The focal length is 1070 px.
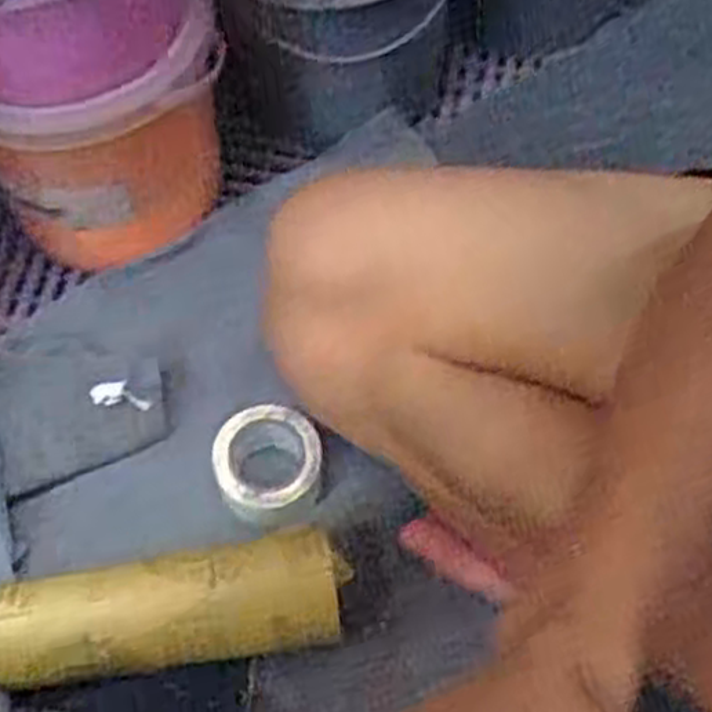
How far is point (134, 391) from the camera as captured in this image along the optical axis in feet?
2.013

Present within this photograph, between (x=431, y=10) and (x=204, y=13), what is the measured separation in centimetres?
14.7

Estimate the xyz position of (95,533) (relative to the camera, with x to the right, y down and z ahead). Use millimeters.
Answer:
(-150, 102, 618)

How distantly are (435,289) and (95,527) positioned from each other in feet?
0.831

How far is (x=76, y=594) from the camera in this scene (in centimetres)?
53.2

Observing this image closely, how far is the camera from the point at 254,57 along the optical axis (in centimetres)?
61.1

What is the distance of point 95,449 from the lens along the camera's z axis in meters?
0.608

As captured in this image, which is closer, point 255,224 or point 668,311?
point 668,311

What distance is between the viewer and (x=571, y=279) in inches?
20.26

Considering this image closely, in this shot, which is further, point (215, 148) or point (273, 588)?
point (215, 148)

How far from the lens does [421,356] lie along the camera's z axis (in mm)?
506

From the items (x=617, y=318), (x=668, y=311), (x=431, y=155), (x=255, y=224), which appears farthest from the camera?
(x=431, y=155)

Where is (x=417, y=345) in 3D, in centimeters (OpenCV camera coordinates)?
(2.9, -0.5, 50.6)

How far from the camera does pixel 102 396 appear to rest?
60.7cm

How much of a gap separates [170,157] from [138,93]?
68mm

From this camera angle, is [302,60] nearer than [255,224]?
Yes

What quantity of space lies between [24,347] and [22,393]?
0.182 ft

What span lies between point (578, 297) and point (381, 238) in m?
0.099

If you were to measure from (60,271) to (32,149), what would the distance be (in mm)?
144

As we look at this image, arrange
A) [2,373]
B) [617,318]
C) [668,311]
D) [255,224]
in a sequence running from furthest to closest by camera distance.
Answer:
[255,224] → [2,373] → [617,318] → [668,311]

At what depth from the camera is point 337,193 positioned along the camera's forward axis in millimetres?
519

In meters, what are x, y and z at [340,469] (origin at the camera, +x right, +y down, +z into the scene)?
(-0.009, 0.064, 0.604)

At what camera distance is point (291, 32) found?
59.3cm
